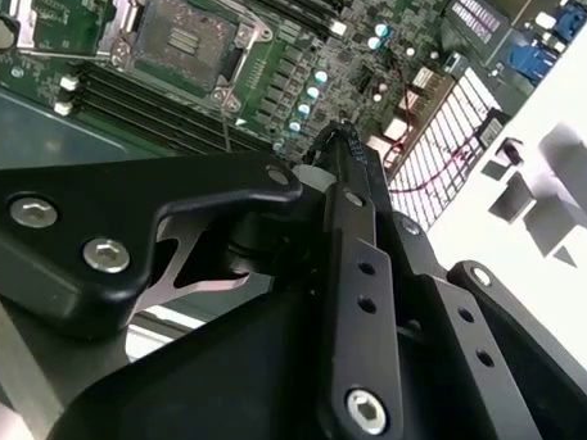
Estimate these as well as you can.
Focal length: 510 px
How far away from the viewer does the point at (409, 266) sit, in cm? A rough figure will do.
approximately 11 cm

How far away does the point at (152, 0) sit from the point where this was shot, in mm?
approximately 320 mm

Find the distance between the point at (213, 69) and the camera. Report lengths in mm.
approximately 345 mm

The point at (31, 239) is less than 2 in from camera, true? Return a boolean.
false

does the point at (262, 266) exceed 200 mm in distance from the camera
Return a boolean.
false

